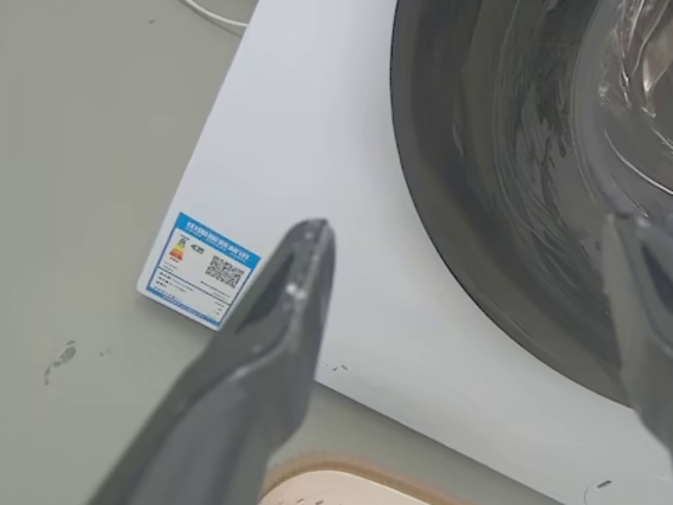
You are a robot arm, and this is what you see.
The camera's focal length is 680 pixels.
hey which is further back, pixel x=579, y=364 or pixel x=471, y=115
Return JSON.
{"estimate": "pixel x=579, y=364"}
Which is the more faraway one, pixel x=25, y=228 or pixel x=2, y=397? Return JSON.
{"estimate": "pixel x=25, y=228"}
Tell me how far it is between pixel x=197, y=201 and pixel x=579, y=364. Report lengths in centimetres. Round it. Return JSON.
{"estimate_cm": 30}
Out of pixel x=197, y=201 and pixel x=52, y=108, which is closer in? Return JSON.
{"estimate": "pixel x=197, y=201"}
